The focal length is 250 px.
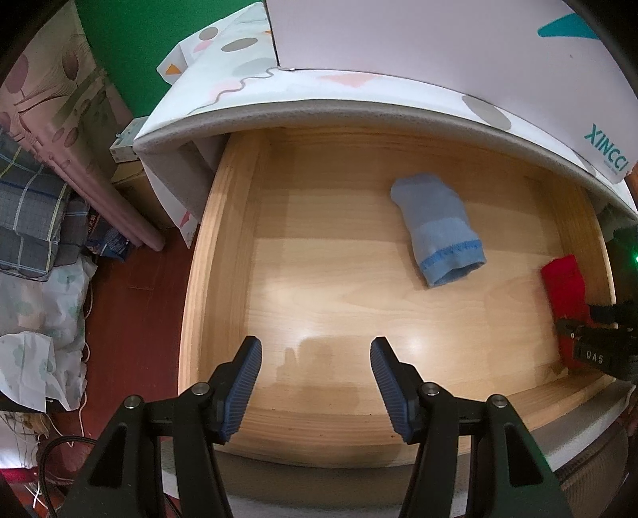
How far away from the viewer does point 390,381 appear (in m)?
0.084

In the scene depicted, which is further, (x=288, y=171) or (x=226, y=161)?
(x=288, y=171)

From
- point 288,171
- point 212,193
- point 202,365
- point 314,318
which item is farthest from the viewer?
point 288,171

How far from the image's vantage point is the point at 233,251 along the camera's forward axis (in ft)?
0.564

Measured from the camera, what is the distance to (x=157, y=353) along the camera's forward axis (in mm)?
496

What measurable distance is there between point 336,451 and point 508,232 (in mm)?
267

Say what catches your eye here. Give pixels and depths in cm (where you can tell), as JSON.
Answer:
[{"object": "red-brown floor", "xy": [135, 311], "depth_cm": 53.3}, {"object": "open wooden drawer", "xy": [223, 222], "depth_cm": 15.4}, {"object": "box marked XINCCI", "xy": [603, 147]}]

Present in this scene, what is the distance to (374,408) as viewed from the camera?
0.170 metres

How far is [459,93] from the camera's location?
0.089 metres

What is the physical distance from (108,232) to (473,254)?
781 mm

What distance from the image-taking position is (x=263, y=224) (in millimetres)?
222

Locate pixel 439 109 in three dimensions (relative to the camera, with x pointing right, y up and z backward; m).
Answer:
(0.057, 0.077, -0.084)

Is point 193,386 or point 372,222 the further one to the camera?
point 372,222

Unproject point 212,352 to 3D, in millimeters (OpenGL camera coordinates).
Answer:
(-64, -49, -139)

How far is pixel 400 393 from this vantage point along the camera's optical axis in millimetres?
73

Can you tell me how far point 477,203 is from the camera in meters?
0.218

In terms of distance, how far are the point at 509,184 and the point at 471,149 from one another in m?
0.068

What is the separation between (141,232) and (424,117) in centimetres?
59.4
